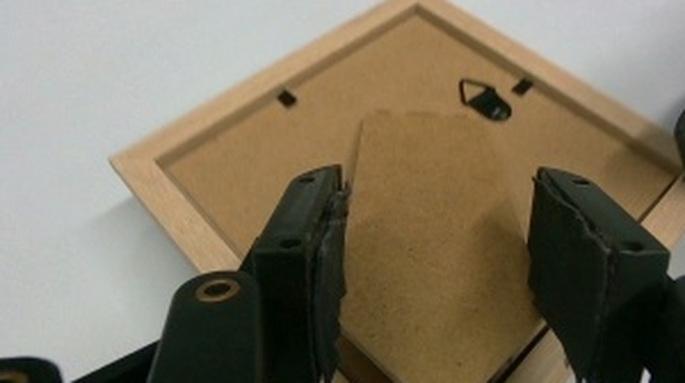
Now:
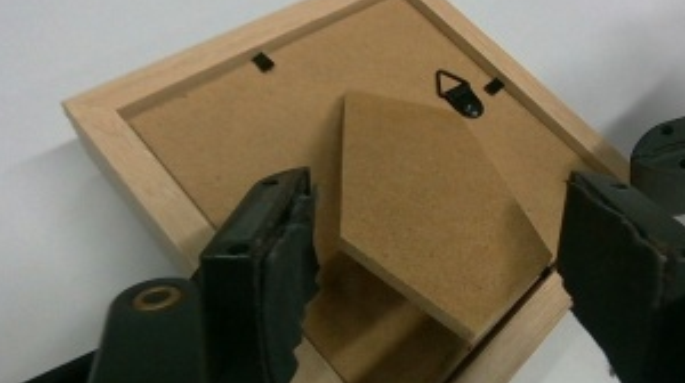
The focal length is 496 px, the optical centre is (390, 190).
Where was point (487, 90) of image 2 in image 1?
[515, 91]
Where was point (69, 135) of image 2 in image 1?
[125, 194]
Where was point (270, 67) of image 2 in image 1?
[293, 102]
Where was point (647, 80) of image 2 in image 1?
out of view
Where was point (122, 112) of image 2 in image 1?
[159, 161]
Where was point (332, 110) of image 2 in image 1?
[354, 134]
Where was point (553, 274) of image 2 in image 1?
hidden
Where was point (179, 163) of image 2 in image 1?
[211, 201]
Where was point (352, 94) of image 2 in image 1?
[370, 116]
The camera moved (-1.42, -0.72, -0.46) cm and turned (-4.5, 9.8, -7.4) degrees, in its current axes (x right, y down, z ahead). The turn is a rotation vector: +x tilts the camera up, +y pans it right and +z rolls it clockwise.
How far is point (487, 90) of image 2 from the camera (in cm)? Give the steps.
In image 1: (515, 91)
Lens distortion: small
With the camera's turn undone = (515, 91) rotated by (4.5, -9.8, 7.4) degrees = (443, 65)
Disparity in x = 443 − 487 = -44 px
Pixels from centre = 443 − 390 = 53 px
Depth = (focal length × move right − pixels from centre × move ahead) ÷ disparity = (496 × (-1.42) − 53 × (-0.46)) ÷ (-44) = (-704.32 − (-24.38)) ÷ (-44) = -679.94 ÷ (-44) = 15.5 cm
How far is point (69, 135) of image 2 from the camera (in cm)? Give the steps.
In image 1: (125, 194)
Lens distortion: small
With the camera's turn undone = (125, 194) rotated by (4.5, -9.8, 7.4) degrees = (7, 109)
Disparity in x = 7 − 69 = -62 px
Pixels from centre = 7 − 390 = -383 px
Depth = (focal length × move right − pixels from centre × move ahead) ÷ disparity = (496 × (-1.42) − (-383) × (-0.46)) ÷ (-62) = (-704.32 − 176.18) ÷ (-62) = -880.5 ÷ (-62) = 14.2 cm
